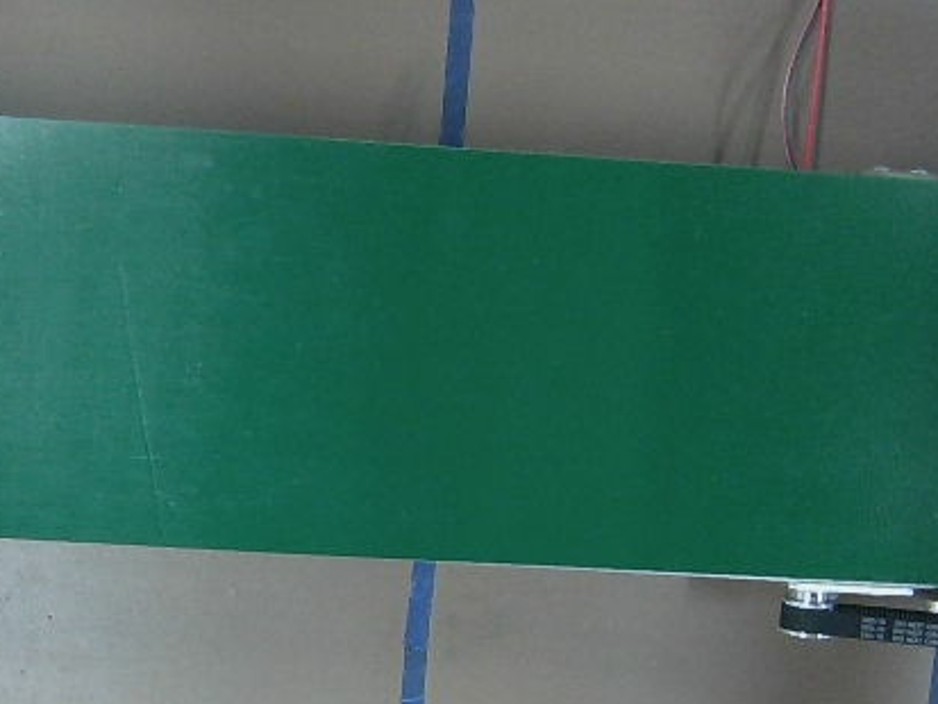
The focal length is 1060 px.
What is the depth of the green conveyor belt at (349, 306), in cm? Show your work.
Physical span ≈ 14.5 cm
Edges: (335, 552), (359, 144)
Apparent span = √((359 - 335)² + (552 - 144)²) = 409 px
Distance from the camera = focal length × physical span / apparent span = 1060 × 14.5 / 409 = 37.6 cm
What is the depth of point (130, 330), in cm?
37.6
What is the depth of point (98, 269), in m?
0.374
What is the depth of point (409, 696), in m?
0.469
